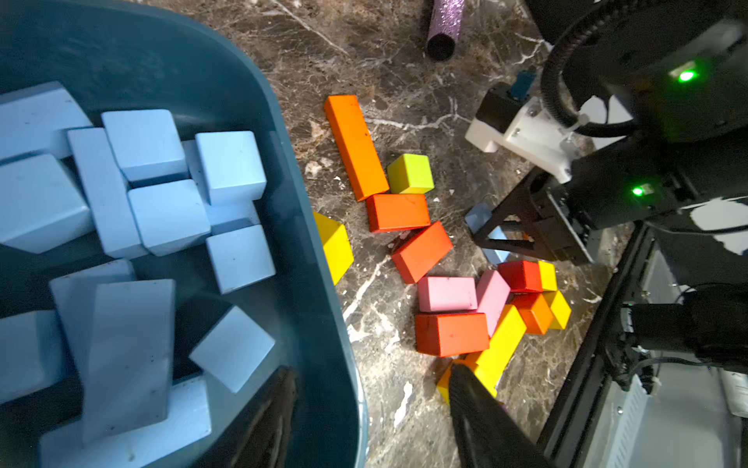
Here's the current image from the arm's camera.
Pulling a blind down over this picture from the top, which disappears first: the lime-green cube at column 409, row 172 or the pink brick at column 442, row 293?
the lime-green cube

Which has less clearance from the photo's bottom edge, the pink brick at column 442, row 293 or the lime-green cube at column 409, row 172?
the pink brick

